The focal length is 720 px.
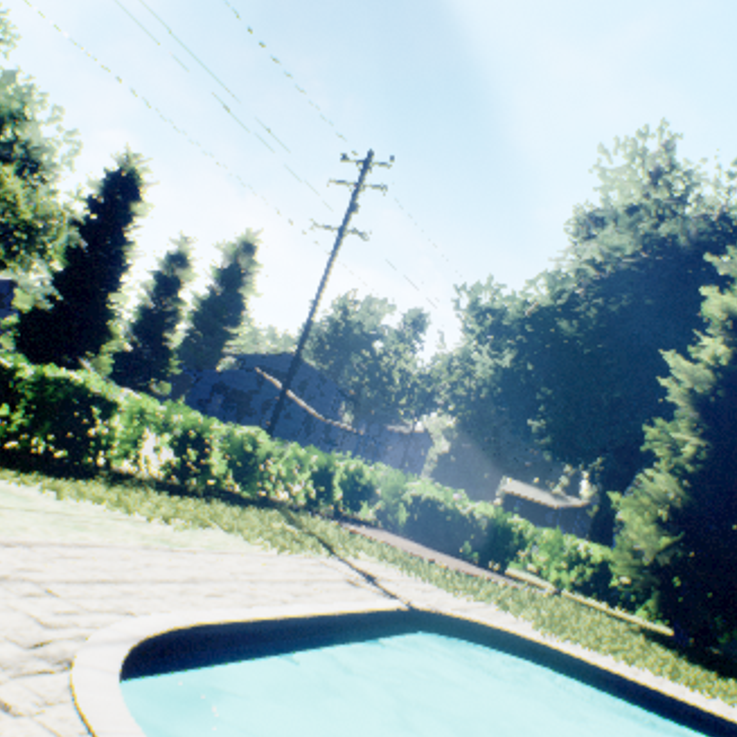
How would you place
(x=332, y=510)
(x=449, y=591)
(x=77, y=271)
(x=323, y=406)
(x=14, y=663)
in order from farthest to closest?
(x=323, y=406) → (x=77, y=271) → (x=332, y=510) → (x=449, y=591) → (x=14, y=663)

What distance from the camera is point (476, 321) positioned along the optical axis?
40473 millimetres

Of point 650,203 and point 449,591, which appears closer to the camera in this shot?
point 449,591

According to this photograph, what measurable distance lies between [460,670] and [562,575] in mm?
12167

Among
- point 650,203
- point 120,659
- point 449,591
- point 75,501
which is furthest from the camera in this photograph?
point 650,203

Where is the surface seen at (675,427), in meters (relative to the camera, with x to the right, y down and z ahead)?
(8.84, 1.64, 20.20)

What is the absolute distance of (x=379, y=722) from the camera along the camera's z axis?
11.8 m

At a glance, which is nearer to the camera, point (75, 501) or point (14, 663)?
point (14, 663)

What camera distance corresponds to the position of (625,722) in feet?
38.9

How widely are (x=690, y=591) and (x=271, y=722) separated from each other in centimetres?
1402

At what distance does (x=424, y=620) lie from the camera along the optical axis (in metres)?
12.3

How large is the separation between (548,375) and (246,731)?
33.0 metres

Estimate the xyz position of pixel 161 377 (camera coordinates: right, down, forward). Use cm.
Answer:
(-1776, 59, 6436)

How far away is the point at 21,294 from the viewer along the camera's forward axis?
44.8 meters

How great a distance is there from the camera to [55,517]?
1022 cm

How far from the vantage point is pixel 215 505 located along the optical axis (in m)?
16.4

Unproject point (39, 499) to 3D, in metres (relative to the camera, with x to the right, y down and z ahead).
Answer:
(-4.79, 1.89, 11.10)

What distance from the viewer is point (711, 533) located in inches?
750

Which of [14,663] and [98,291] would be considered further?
[98,291]

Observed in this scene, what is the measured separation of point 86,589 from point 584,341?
32184 millimetres

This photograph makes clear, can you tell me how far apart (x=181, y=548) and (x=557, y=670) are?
265 inches

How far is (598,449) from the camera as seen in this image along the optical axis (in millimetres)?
38802

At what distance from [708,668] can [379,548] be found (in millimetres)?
7961
